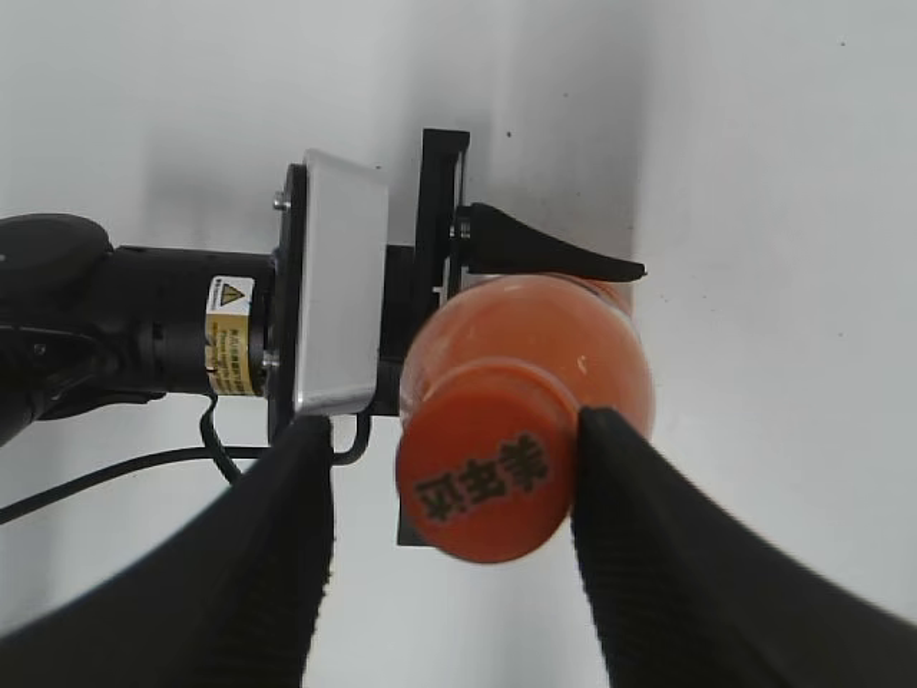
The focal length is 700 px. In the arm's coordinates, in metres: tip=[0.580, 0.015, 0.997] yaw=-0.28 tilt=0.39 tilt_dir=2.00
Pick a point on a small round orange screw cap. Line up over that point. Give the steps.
Small round orange screw cap: pixel (486, 480)
Where the gripper would land: (456, 469)
Gap right in the image ≈ 0.008 m
Gap up in the image ≈ 0.002 m
Image right, in the arm's axes = (cos(yaw), sin(yaw)) = (cos(-0.28), sin(-0.28)) = (0.961, -0.276)
Image up, in the arm's axes = (-sin(yaw), cos(yaw)) = (0.276, 0.961)
Move = gap right * image right + gap up * image up = 0.008 * (0.961, -0.276) + 0.002 * (0.276, 0.961) = (0.008, 0.000) m
Target = tip + move = (0.580, 0.015) + (0.008, 0.000) = (0.588, 0.015) m
Length of the move = sqrt(0.008^2 + 0.000^2) = 0.008 m
Lined up before moving (within 0.02 m)? 0.008 < 0.02, so yes
